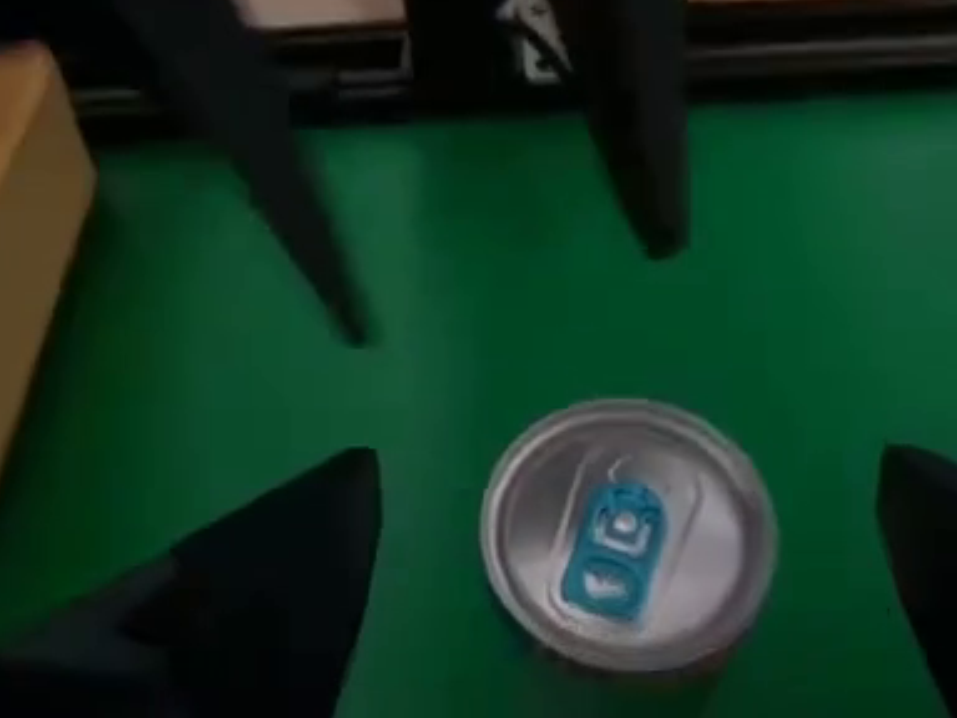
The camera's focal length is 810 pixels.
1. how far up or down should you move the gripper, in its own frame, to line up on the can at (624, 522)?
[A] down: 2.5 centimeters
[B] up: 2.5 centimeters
[A] down: 2.5 centimeters
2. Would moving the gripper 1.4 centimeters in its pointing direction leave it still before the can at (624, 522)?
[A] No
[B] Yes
[B] Yes
